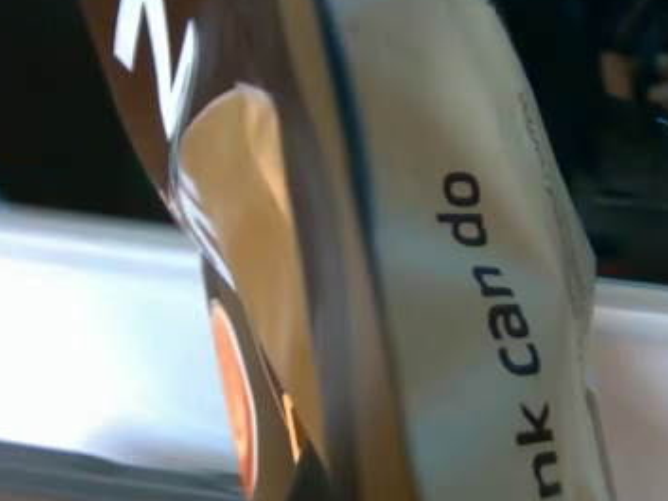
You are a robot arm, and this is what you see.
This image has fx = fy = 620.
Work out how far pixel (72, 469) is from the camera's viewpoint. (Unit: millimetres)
The camera is separated from pixel (72, 469) by 537 mm.
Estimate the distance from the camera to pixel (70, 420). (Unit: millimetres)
The image puts pixel (70, 420) at a depth of 793 mm.
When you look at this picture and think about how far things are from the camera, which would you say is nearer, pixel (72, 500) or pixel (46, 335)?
Between pixel (72, 500) and pixel (46, 335), the lens is nearest to pixel (72, 500).
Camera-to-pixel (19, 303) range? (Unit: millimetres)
Pixel (19, 303) appears at a camera distance of 728 mm.
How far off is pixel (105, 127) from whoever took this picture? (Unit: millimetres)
In camera coordinates, pixel (105, 127) has a depth of 661 mm.
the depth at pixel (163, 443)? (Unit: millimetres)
The z-distance from the camera to pixel (163, 443) is 761 mm.
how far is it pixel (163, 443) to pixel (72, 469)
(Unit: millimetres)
Pixel (163, 443) and pixel (72, 469) sit about 229 mm from each other.
